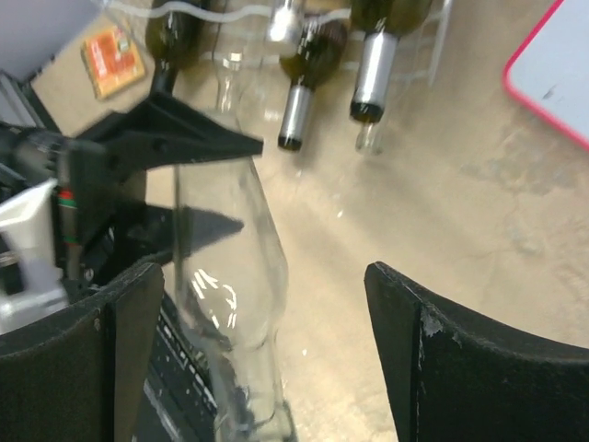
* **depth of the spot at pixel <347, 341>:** 45.2 centimeters
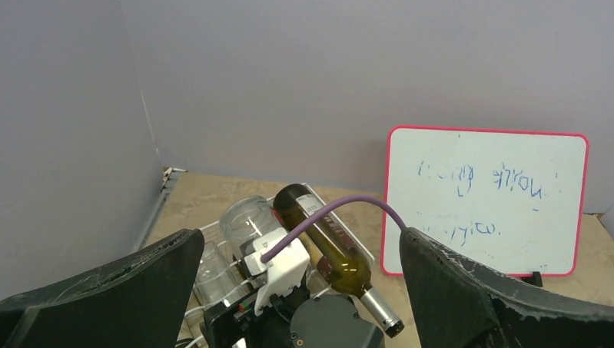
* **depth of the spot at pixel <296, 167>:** 81.6 centimeters
